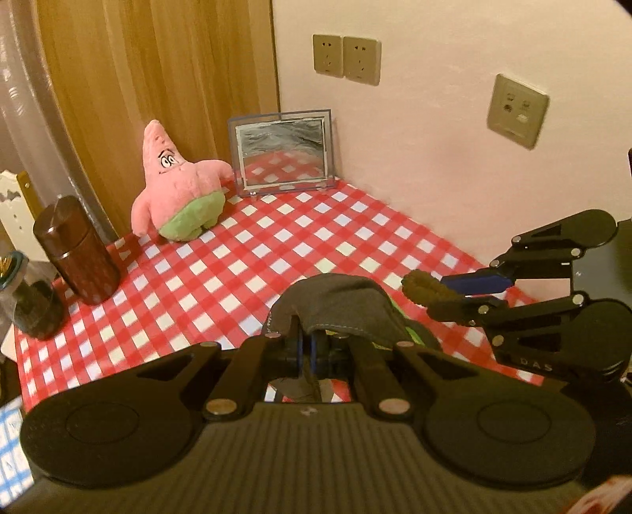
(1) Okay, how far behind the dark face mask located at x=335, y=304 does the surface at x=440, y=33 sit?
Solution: 7.5 in
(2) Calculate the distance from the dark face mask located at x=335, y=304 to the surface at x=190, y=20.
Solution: 24.5 in
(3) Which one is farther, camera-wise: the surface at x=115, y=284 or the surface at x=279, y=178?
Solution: The surface at x=279, y=178
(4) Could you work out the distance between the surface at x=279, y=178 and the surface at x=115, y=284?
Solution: 16.3 in
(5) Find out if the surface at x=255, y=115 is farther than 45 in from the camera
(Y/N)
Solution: N
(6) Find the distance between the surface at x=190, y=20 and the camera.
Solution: 16.7 in
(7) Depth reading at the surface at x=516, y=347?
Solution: 4.8 in
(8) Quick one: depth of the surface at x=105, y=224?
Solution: 23.3 in
